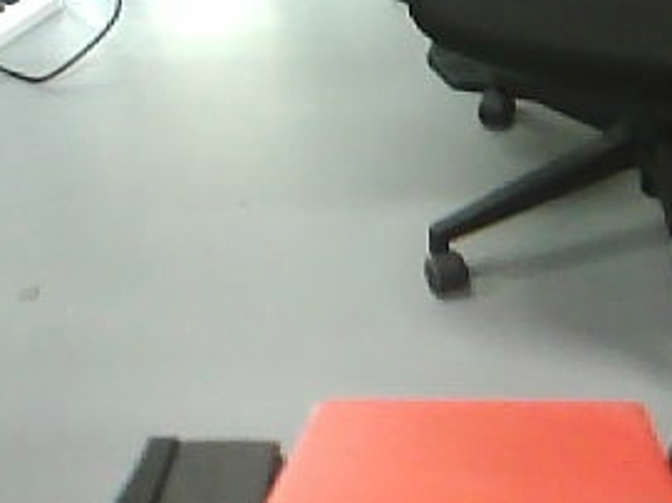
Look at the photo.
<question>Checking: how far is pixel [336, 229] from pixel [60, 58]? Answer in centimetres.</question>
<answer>Roughly 67.3cm.</answer>
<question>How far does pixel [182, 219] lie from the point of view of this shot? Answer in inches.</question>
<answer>65.7in.</answer>
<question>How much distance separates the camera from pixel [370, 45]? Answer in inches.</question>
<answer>Depth: 77.0in.</answer>
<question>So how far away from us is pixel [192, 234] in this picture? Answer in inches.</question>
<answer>About 64.7in from the camera.</answer>
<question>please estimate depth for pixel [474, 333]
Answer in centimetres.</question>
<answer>Around 143.7cm.</answer>
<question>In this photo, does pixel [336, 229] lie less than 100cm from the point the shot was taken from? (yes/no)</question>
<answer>No</answer>
